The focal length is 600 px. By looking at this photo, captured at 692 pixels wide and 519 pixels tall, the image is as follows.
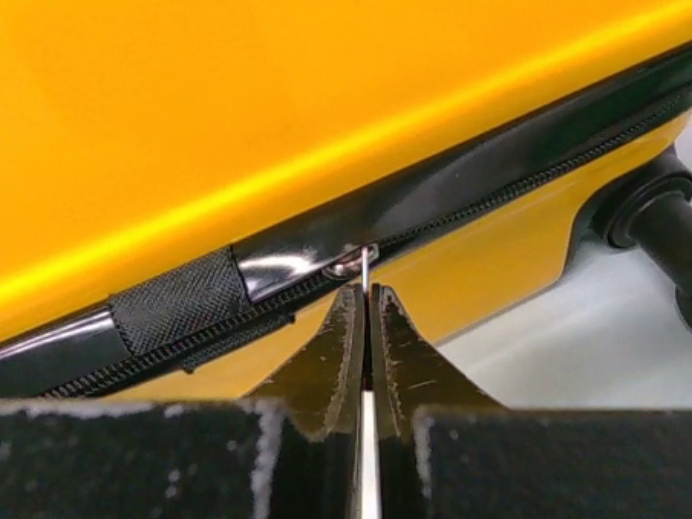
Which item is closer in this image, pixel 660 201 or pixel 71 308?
pixel 71 308

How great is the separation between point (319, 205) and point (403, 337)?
0.063 metres

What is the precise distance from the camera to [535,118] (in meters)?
0.167

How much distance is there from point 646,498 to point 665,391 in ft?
0.769

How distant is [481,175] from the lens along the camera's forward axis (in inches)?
6.79

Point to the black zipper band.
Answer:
(490, 181)

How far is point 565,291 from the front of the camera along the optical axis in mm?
269

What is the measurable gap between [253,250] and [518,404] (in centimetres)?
14.1

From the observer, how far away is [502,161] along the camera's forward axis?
17.2cm

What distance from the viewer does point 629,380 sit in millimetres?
241

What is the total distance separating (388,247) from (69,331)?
0.086 meters

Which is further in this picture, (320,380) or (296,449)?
(320,380)

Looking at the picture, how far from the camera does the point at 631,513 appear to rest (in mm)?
32

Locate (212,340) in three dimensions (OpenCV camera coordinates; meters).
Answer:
(-0.037, 0.022, 0.169)

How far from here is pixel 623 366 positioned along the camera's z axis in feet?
0.801

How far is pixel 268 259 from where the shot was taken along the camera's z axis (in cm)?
16.3

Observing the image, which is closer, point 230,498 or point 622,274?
point 230,498

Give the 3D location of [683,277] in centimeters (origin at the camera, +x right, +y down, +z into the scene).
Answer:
(13.3, 0.7, 23.2)
